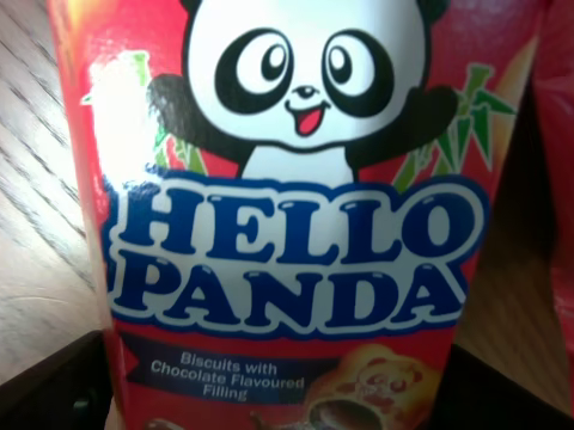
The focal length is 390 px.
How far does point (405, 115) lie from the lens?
5.8 cm

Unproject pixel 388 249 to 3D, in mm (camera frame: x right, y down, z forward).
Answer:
(16, 5, 63)

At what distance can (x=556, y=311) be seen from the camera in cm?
11.5

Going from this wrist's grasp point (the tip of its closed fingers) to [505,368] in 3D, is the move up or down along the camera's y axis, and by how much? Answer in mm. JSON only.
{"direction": "down", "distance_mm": 18}

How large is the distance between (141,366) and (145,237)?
0.026 metres

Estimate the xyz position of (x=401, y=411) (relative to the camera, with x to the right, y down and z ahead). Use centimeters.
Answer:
(2.2, 3.8, 7.5)

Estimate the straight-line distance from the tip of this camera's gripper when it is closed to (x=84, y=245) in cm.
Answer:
5.6

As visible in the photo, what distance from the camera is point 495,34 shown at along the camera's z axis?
5.5cm

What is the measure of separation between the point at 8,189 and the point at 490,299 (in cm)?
14.1

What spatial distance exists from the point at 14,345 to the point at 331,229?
0.115 meters

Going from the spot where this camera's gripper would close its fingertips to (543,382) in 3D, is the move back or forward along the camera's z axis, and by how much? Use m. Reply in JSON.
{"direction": "forward", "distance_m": 0.045}

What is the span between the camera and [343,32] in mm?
54

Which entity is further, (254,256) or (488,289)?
(488,289)

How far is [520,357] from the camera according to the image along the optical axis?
0.134 metres

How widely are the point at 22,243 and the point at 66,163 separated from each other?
28mm

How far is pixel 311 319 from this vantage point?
0.216ft

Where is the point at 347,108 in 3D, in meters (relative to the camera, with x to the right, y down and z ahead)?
(0.009, -0.015, 0.057)

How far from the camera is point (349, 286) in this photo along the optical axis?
64 mm

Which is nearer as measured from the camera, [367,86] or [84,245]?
[367,86]

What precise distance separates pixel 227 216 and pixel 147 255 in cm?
1.5

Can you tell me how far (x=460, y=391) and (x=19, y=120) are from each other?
4.47 inches

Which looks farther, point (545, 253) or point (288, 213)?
point (545, 253)

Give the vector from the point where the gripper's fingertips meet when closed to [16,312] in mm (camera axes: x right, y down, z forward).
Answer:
(-75, -4, 17)

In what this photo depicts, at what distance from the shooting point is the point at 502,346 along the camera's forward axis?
0.131 metres

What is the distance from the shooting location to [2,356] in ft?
0.388
